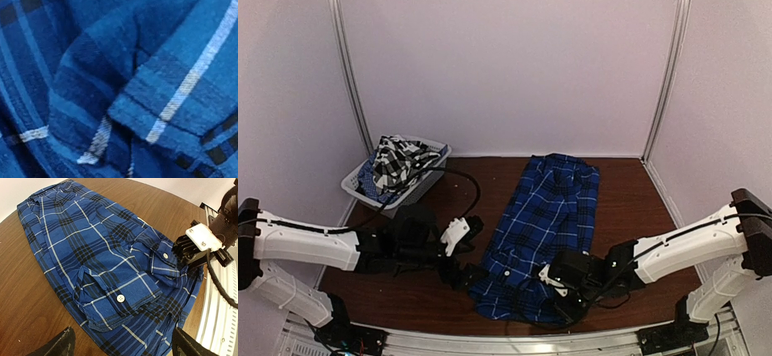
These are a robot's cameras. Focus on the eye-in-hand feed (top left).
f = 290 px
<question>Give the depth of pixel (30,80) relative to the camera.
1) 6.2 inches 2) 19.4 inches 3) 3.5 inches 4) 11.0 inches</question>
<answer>3</answer>
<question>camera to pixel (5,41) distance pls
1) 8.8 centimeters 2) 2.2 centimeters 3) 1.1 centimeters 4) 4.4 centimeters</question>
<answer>1</answer>
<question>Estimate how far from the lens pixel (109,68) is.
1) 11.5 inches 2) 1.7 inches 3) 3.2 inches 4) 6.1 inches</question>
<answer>3</answer>
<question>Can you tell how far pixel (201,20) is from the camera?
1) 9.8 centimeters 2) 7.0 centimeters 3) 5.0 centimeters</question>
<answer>2</answer>
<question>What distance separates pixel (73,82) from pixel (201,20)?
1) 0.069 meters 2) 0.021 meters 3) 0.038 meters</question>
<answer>3</answer>
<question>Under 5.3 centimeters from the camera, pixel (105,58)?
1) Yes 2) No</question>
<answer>2</answer>
